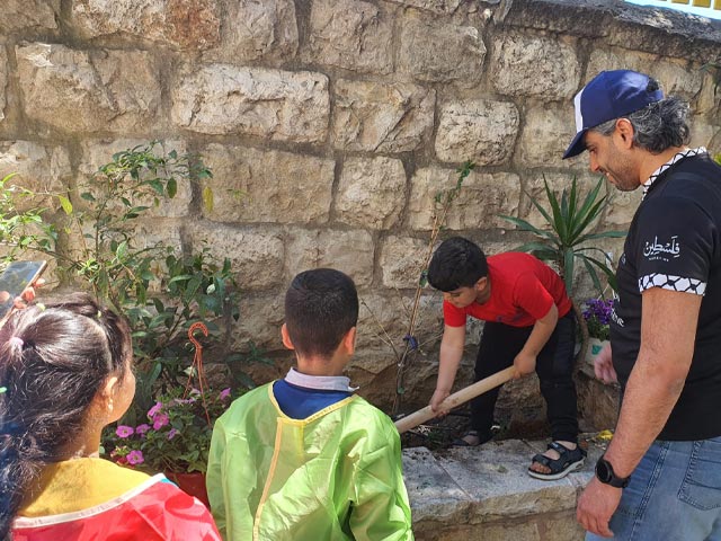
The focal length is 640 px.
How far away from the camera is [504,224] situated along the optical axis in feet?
11.0

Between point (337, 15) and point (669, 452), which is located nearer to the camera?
point (669, 452)

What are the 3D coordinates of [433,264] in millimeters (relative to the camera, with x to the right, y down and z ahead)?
(306, -26, 2697)

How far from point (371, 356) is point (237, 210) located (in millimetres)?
994

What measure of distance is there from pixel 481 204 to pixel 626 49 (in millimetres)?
1135

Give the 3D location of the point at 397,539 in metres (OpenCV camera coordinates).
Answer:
(0.09, 0.68, 1.61)

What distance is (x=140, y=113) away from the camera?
2652mm

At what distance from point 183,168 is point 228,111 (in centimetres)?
31

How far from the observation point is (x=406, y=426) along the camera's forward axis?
2750 millimetres

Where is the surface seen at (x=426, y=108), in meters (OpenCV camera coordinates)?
(0.31, -0.77, 3.06)

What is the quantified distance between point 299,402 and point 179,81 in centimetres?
163

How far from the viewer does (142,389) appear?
8.01 feet

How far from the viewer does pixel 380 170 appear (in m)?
3.03

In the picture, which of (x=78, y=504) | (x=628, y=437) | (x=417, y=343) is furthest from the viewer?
(x=417, y=343)

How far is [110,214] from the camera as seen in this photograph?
8.58 feet

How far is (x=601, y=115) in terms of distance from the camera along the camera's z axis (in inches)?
69.6

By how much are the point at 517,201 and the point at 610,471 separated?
6.16 ft

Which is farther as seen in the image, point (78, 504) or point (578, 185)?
point (578, 185)

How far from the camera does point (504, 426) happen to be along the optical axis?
343 cm

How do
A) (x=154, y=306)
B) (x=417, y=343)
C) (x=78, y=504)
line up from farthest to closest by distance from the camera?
(x=417, y=343), (x=154, y=306), (x=78, y=504)

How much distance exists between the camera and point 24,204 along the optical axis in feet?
8.45

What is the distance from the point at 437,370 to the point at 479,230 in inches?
29.9

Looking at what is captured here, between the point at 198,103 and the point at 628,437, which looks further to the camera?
the point at 198,103
